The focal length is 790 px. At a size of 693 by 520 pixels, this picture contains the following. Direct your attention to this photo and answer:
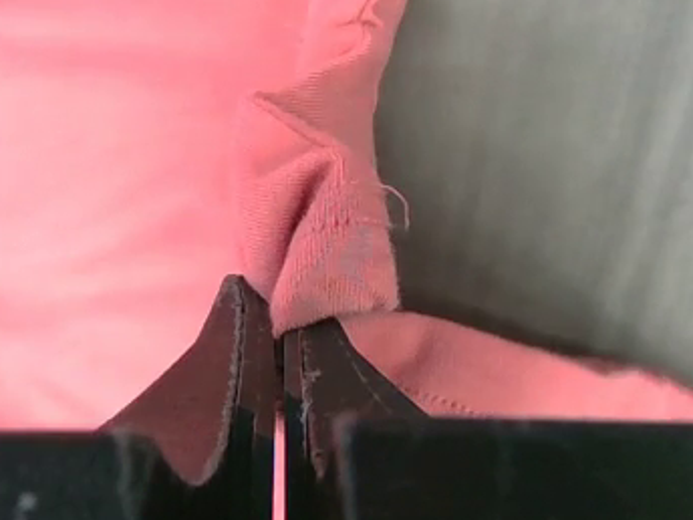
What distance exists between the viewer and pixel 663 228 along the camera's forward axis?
210 mm

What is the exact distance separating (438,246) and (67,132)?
13.6 cm

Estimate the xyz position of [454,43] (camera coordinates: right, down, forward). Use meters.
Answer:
(0.029, -0.058, 0.211)

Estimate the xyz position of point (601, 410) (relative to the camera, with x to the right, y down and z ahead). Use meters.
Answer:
(0.066, 0.039, 0.214)

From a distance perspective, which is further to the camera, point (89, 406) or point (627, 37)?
point (89, 406)

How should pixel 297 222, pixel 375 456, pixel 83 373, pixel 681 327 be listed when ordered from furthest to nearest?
pixel 83 373, pixel 681 327, pixel 297 222, pixel 375 456

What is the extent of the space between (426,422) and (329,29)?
0.581 feet

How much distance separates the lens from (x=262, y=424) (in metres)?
0.08

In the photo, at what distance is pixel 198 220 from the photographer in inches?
10.22

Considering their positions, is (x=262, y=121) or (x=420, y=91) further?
(x=420, y=91)

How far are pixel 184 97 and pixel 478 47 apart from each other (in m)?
0.09

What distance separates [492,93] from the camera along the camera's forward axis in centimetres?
21.2

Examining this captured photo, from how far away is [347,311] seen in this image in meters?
0.13

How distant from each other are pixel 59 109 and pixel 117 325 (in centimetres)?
8.1

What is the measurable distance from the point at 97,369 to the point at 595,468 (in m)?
0.29

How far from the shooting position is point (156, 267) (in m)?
0.27

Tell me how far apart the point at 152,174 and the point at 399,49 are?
0.315 feet

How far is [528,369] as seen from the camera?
219mm

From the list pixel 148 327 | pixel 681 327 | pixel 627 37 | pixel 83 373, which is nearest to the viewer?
pixel 627 37

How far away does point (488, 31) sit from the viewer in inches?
8.12

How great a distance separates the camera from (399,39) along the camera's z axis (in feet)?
0.71

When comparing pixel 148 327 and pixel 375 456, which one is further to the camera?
pixel 148 327

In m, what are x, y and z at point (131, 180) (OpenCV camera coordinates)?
(-0.073, -0.027, 0.265)
